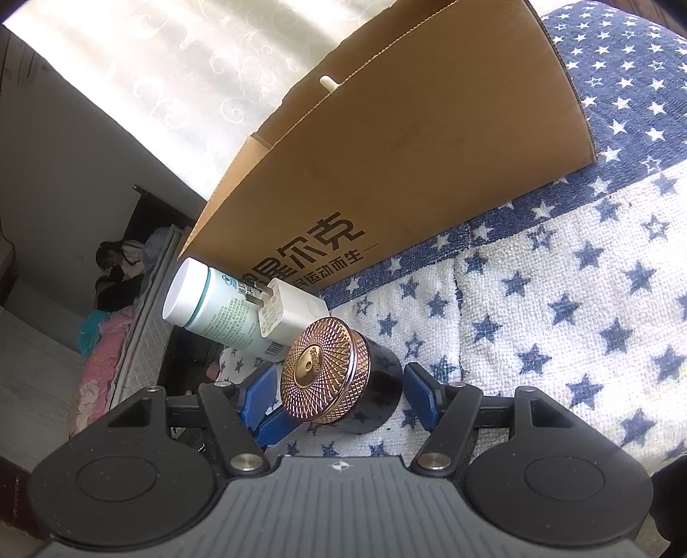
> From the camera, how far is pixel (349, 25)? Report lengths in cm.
76.3 cm
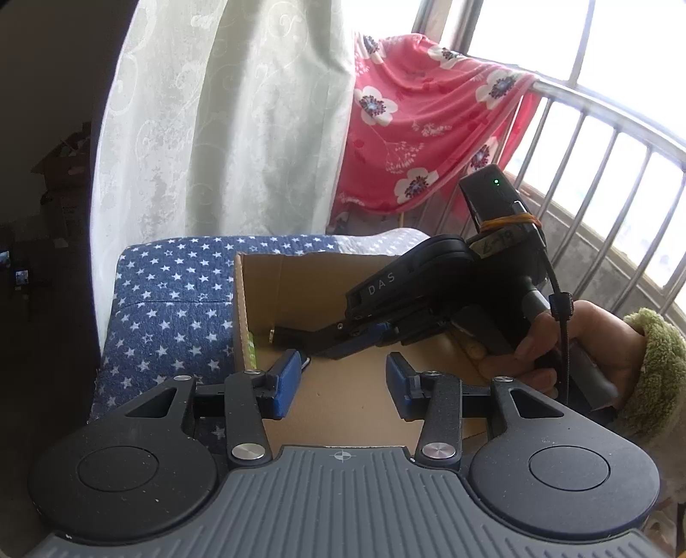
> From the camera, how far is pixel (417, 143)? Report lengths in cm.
122.3 cm
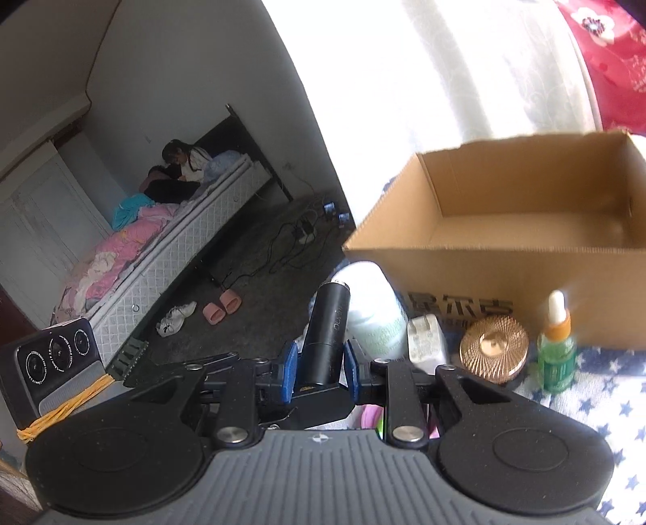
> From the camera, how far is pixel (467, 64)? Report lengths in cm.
73.4 cm
